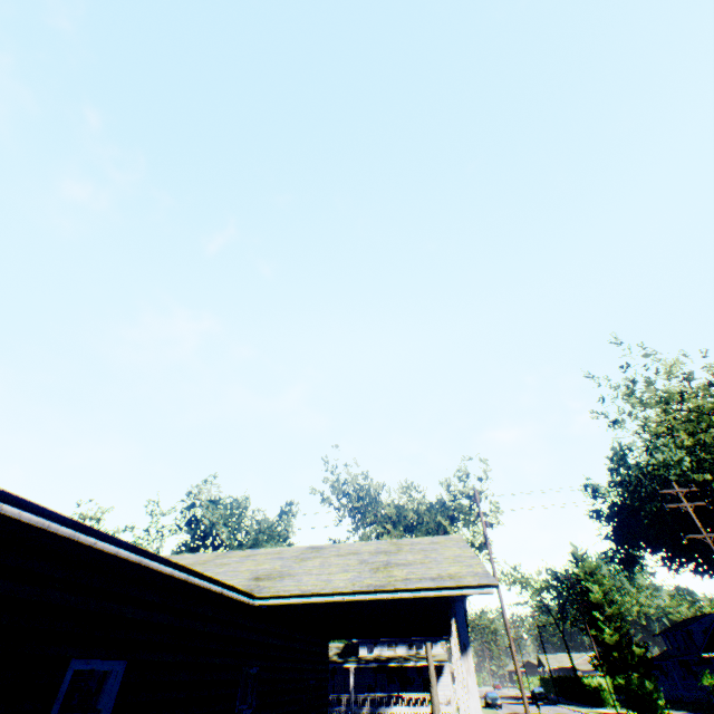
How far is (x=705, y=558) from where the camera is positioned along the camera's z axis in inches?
1981

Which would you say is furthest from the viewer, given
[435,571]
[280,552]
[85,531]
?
[280,552]

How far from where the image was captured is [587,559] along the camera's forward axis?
180 feet

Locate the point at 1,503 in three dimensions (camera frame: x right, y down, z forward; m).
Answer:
(-2.86, 1.18, 2.87)

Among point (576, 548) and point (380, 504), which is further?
point (576, 548)

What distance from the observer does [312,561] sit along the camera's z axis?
30.9 feet

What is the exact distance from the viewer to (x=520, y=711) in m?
42.3

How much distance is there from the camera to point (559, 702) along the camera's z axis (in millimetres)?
50969

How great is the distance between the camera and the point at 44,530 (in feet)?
10.5

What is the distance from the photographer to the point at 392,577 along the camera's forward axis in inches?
277

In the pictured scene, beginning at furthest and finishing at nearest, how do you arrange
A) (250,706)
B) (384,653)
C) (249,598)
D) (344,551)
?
1. (384,653)
2. (344,551)
3. (250,706)
4. (249,598)

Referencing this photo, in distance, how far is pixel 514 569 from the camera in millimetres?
74312

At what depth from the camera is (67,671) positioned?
4.36m

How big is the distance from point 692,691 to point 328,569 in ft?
255

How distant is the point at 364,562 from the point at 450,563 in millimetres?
2129

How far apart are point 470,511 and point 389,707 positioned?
20782 mm

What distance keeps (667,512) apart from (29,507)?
3038 inches

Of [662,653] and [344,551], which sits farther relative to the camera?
[662,653]

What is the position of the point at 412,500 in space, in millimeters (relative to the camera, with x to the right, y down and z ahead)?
(7043, 18284, 45531)

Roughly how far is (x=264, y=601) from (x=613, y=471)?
8238cm

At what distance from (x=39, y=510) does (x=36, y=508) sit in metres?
0.05

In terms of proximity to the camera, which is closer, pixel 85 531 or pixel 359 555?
pixel 85 531

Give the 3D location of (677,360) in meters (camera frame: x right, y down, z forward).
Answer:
(25.02, 0.30, 27.84)
